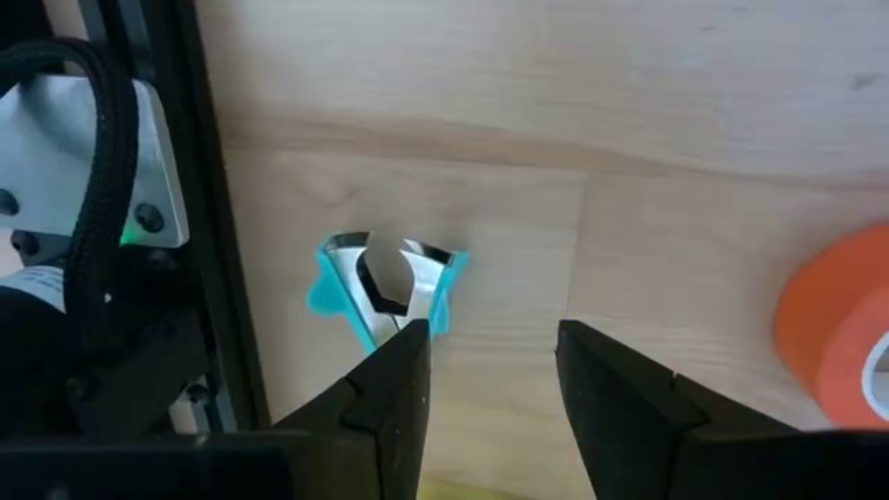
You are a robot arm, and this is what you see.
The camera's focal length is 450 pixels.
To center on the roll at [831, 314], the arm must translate right.
